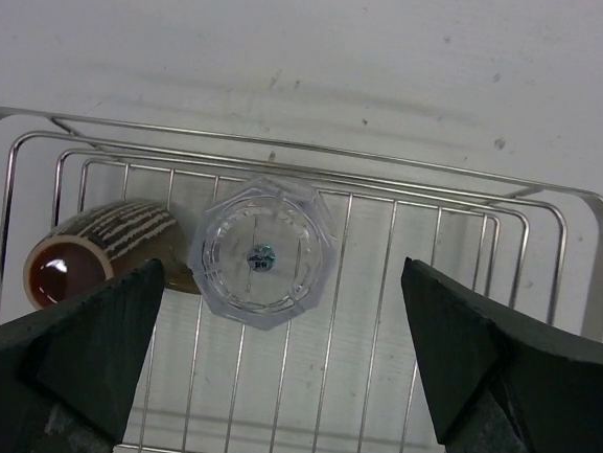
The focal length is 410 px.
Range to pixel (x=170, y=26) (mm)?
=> 282
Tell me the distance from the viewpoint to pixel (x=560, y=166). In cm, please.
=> 29.0
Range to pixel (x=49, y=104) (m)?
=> 0.287
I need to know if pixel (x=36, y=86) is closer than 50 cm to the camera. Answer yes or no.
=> Yes
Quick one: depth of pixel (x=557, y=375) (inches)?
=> 2.4
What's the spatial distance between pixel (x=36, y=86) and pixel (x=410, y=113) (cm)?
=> 26.7
